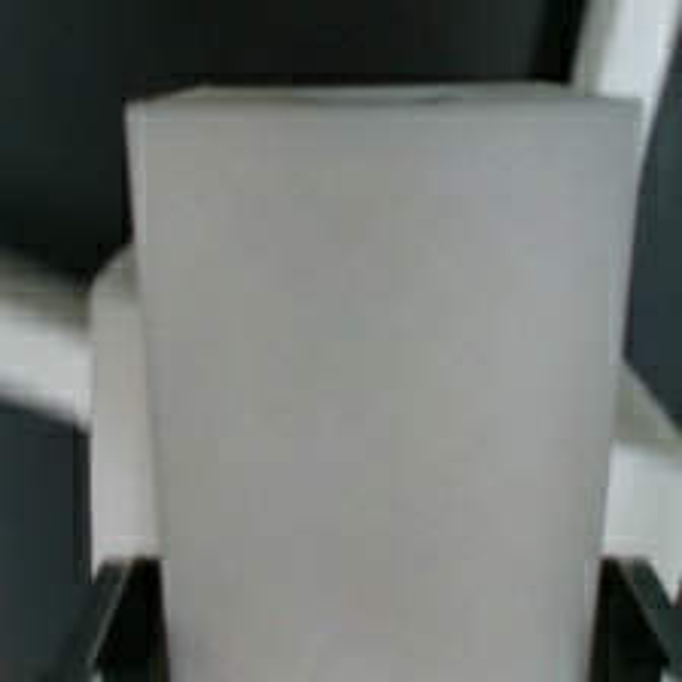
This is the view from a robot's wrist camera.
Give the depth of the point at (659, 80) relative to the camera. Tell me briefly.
Somewhere near 18 centimetres.
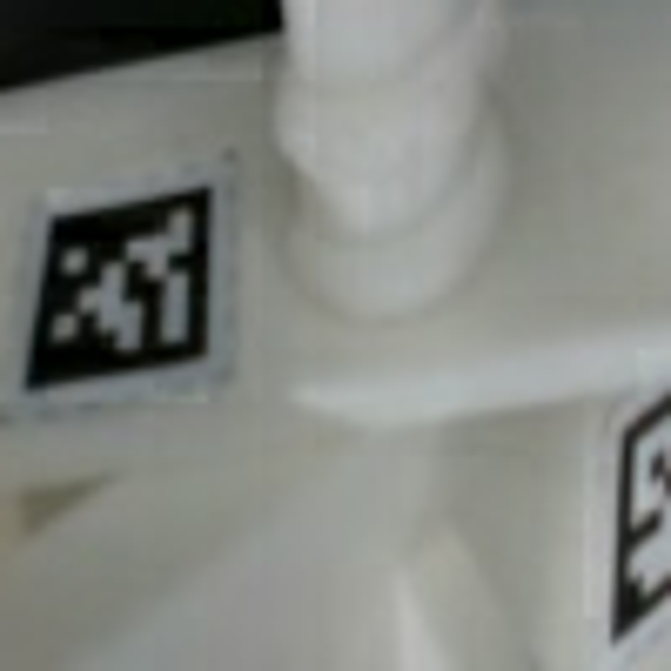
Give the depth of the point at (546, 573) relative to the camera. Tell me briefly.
Somewhere near 13 centimetres.
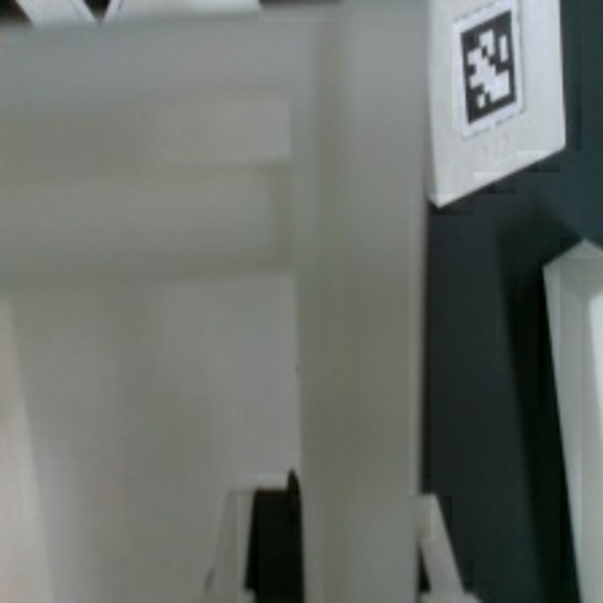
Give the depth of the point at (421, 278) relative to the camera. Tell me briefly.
Somewhere near 19 centimetres.
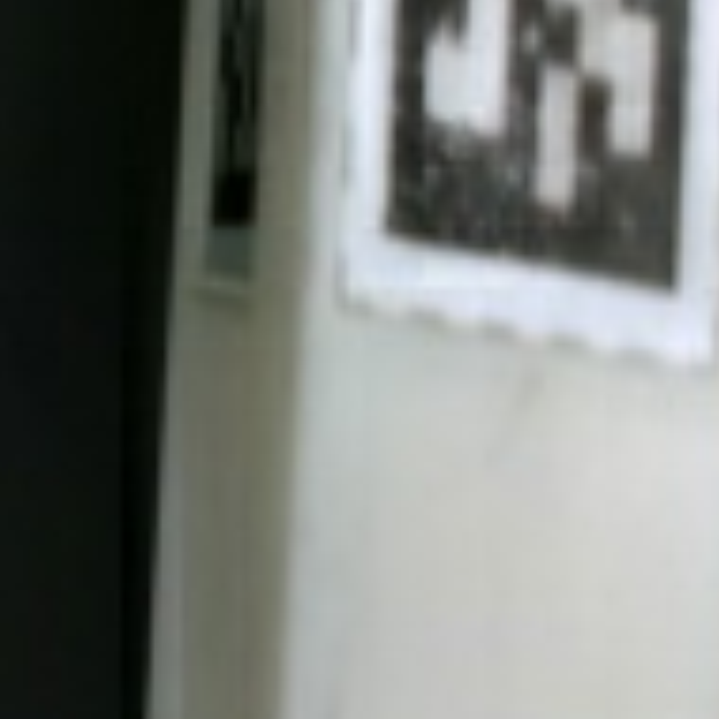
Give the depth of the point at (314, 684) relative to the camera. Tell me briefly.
Somewhere near 7 centimetres.
